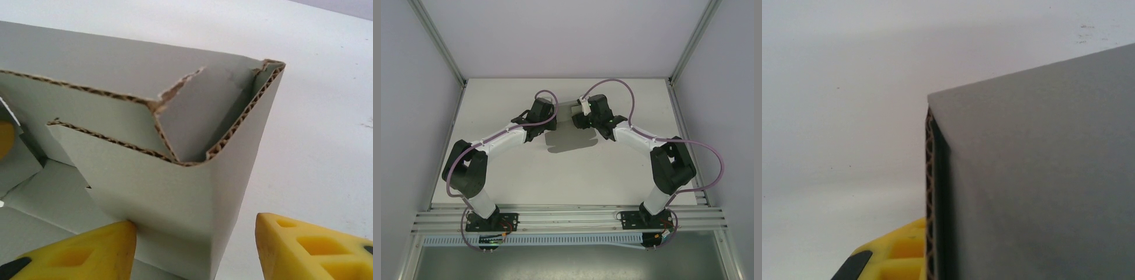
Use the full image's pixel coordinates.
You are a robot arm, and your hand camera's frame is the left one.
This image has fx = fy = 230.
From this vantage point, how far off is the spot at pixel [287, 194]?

0.223 m

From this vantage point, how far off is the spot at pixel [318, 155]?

0.236 m

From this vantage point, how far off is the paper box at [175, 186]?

0.065 m

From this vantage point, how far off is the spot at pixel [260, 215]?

0.087 m

